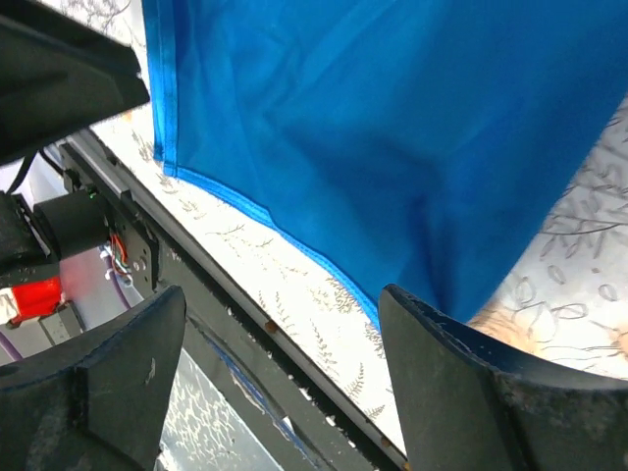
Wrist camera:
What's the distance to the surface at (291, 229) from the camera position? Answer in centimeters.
23 cm
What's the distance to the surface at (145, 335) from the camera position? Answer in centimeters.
10 cm
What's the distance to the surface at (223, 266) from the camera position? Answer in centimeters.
32 cm
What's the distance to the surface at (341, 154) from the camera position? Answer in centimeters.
20 cm
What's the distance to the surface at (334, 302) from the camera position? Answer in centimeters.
25 cm
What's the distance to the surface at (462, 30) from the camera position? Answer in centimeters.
14 cm
